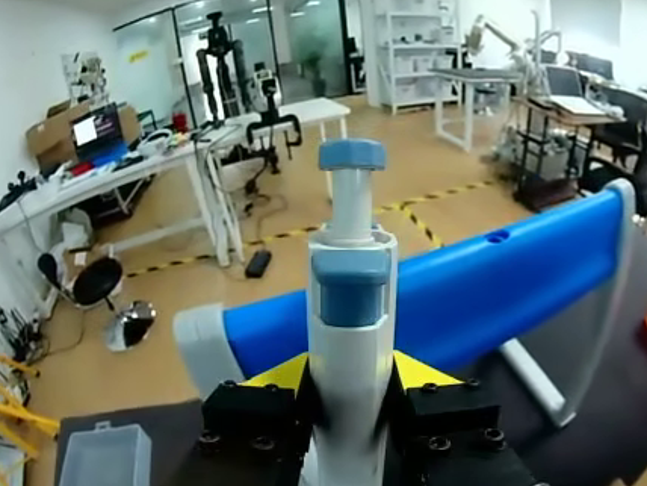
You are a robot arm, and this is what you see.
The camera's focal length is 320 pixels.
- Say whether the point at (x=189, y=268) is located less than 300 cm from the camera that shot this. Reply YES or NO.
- YES.
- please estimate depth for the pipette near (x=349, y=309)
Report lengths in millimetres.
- Roughly 81 mm.
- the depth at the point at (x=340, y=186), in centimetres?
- Roughly 8.5 cm.
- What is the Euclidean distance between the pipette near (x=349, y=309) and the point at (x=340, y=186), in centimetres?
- Roughly 3.2 cm.
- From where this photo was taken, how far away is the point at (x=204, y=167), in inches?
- Roughly 59.0 in.
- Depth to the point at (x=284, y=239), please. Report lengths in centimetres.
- Roughly 201.0 cm.
